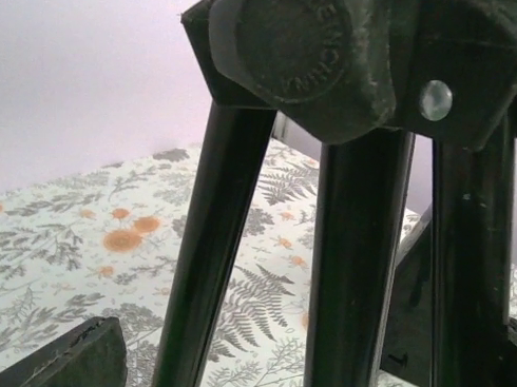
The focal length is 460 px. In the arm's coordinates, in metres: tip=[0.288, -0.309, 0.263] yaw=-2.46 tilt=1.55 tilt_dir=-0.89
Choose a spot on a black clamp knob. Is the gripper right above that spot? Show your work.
Black clamp knob: at (301, 22)
Where the gripper would land: (303, 344)
Gap right in the image ≈ -0.011 m
Gap up in the image ≈ -0.008 m, after correcting for the viewing angle (in raw pixels, the point is above the landing spot)
Image right, in the arm's axes = (cos(yaw), sin(yaw)) = (cos(-2.46), sin(-2.46)) = (-0.777, -0.630)
Image up, in the arm's axes = (-sin(yaw), cos(yaw)) = (0.630, -0.777)
Move = gap right · image right + gap up · image up = -0.011 · (-0.777, -0.630) + (-0.008) · (0.630, -0.777) = (0.004, 0.013) m
Target = tip + move = (0.288, -0.309) + (0.004, 0.013) = (0.292, -0.296) m
Length of the move = √(0.004² + 0.013²) = 0.014 m
Lined up (within 0.02 m)? 0.014 < 0.02, so yes
